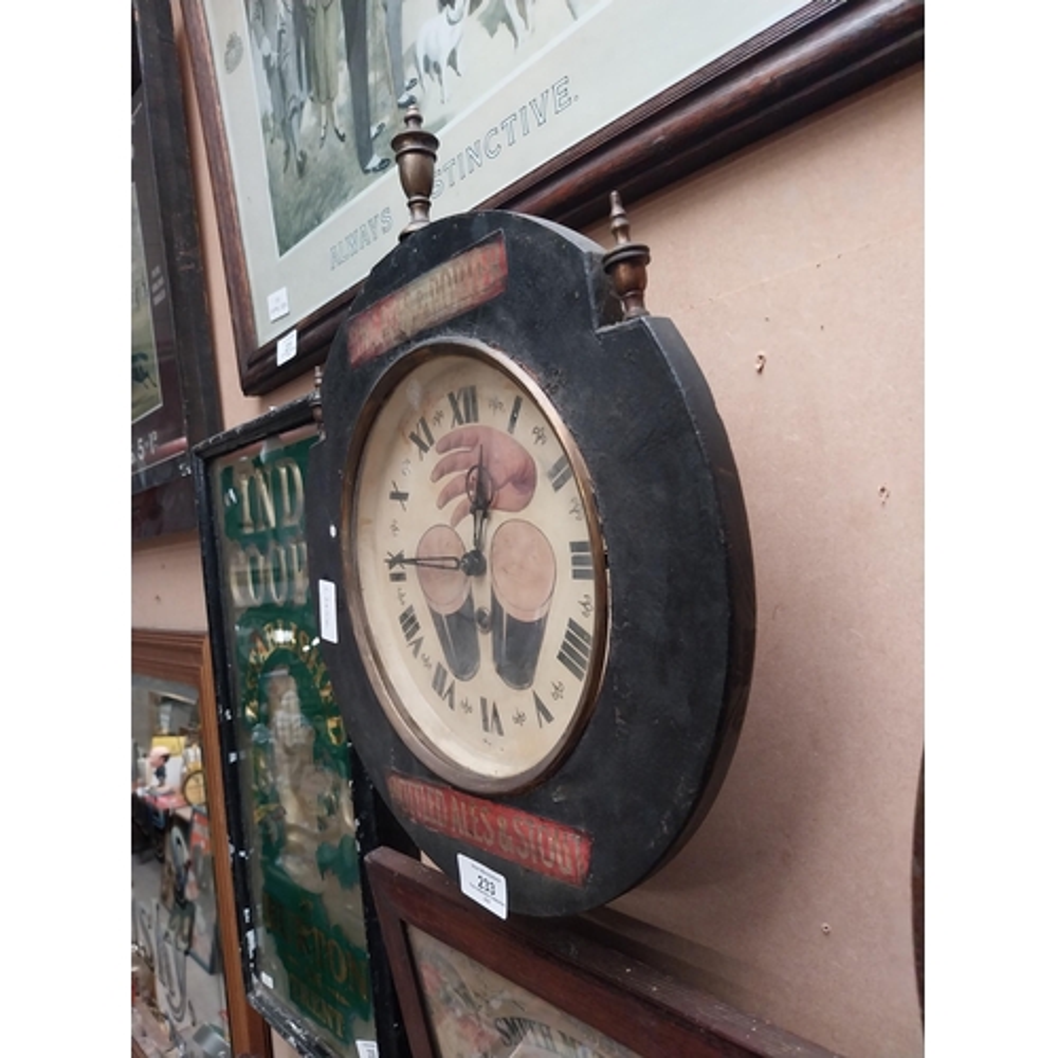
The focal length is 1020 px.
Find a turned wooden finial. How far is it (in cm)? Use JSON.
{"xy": [415, 168], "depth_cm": 74.1}
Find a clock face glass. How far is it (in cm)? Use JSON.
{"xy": [477, 570], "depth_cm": 71.5}
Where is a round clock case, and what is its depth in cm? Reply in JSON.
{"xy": [599, 517], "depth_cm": 60.1}
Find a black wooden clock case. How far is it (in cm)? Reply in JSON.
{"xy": [644, 549], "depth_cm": 58.1}
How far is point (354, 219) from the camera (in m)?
1.093
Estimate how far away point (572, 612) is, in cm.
64.7
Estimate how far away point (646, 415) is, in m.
0.573
